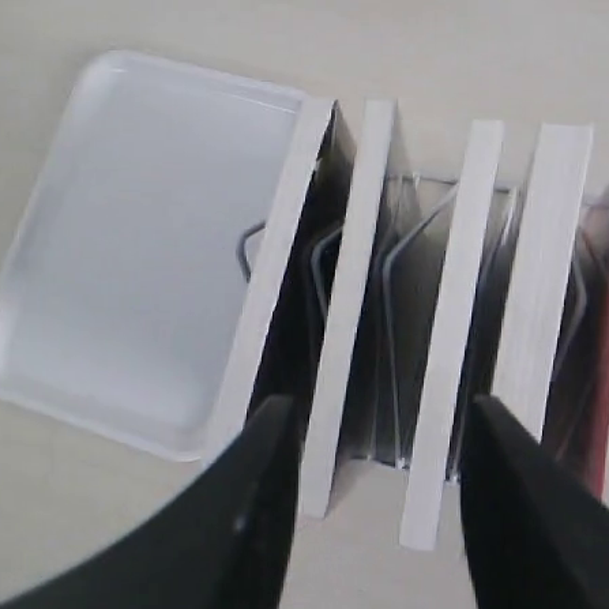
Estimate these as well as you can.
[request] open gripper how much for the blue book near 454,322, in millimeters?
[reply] 12 mm
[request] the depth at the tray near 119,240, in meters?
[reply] 0.471 m
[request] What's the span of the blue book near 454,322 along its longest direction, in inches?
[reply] 5.6 in
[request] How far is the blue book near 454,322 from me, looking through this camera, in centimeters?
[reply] 22.1 cm
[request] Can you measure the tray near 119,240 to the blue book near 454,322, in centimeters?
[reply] 32.8 cm
